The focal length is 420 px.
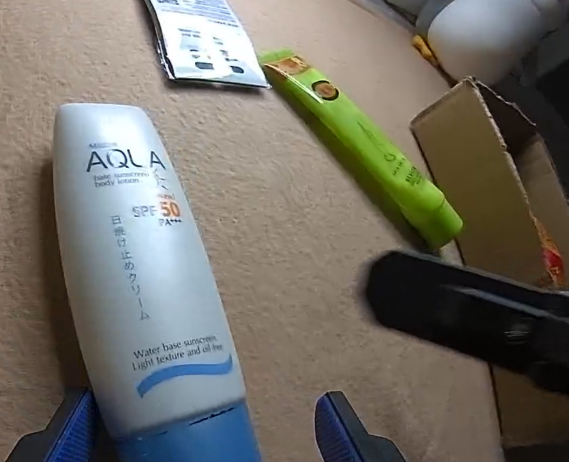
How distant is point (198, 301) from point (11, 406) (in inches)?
2.61

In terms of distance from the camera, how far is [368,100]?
0.292 m

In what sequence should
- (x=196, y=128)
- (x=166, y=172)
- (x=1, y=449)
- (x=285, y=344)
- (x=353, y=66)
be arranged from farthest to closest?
(x=353, y=66), (x=196, y=128), (x=285, y=344), (x=166, y=172), (x=1, y=449)

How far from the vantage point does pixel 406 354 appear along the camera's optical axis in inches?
8.10

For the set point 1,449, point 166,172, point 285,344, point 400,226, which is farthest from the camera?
point 400,226

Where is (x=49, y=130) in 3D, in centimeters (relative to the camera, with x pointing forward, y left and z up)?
(14.1, 8.8, 4.2)

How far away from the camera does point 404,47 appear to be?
0.407m

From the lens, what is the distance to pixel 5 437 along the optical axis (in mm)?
90

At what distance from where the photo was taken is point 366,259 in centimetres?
21.4

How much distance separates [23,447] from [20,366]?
0.130 feet

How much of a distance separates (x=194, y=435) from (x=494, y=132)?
258 mm

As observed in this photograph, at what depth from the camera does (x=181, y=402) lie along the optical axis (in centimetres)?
10.0

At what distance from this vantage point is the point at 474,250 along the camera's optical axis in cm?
27.0

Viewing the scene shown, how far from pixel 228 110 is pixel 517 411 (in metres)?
0.259

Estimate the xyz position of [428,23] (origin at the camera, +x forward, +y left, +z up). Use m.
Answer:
(0.417, -0.172, 0.237)

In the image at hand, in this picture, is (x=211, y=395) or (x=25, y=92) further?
(x=25, y=92)

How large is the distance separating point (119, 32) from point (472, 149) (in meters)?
0.231

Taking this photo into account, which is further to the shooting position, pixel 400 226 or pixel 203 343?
pixel 400 226

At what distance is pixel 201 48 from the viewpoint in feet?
0.666

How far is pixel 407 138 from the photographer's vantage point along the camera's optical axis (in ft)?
0.997

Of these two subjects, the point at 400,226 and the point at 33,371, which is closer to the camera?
the point at 33,371

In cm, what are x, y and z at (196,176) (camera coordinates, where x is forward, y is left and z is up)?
(17.2, 3.6, 2.3)

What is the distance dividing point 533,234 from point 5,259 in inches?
10.83
